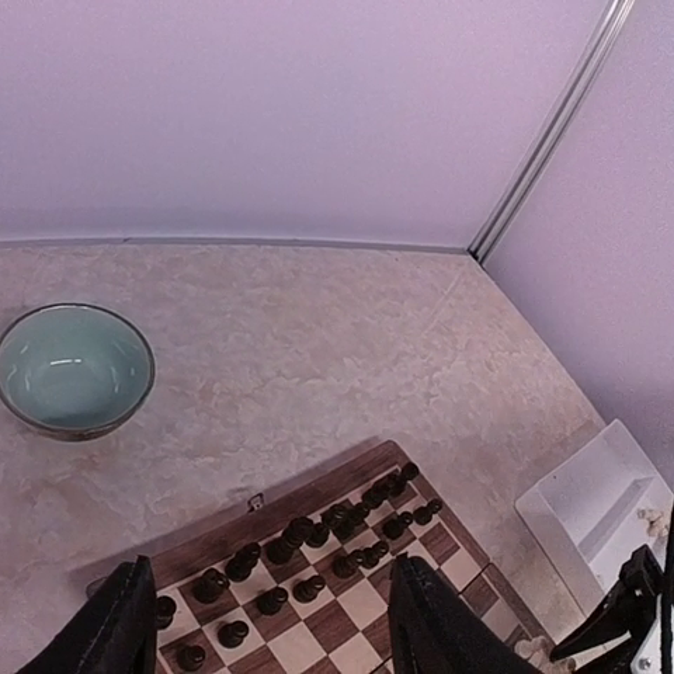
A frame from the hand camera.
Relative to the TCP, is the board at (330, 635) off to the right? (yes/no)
Yes
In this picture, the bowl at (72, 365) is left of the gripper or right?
left
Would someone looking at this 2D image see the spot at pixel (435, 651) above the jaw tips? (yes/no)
No
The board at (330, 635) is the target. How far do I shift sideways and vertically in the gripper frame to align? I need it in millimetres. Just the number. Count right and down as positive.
(43, 217)
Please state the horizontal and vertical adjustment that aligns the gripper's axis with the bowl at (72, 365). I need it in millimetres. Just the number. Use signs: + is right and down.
(-153, 97)
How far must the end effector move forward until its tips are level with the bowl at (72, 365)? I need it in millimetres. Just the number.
265
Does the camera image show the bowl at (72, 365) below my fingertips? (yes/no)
No
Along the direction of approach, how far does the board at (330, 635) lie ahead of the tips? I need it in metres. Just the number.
0.109
